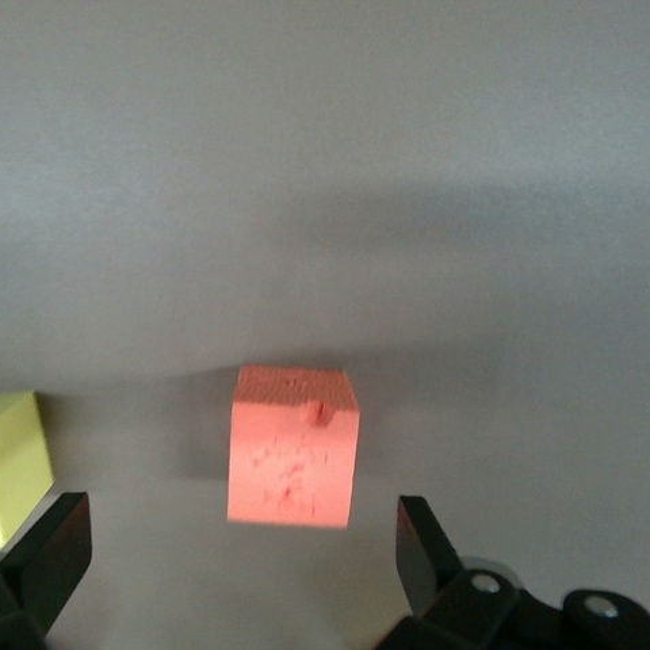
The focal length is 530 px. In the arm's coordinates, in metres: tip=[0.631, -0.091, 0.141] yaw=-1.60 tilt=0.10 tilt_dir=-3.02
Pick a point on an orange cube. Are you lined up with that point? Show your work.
Orange cube: at (294, 427)
Where the gripper would land: (251, 428)
Gap right in the picture ≈ 0.020 m
Gap up in the picture ≈ 0.000 m
Picture right, in the arm's axes = (cos(yaw), sin(yaw)) = (cos(-1.60), sin(-1.60)) = (-0.029, -1.000)
Picture up, in the arm's axes = (-sin(yaw), cos(yaw)) = (1.000, -0.029)
Move = gap right · picture right + gap up · picture up = 0.020 · (-0.029, -1.000) + 0.000 · (1.000, -0.029) = (-0.001, -0.020) m
Target = tip + move = (0.631, -0.091) + (-0.001, -0.020) = (0.630, -0.111) m
Length of the move = √((-0.001)² + (-0.020)²) = 0.02002 m
Lined up (within 0.02 m)? 0.02002 ≥ 0.02, so no
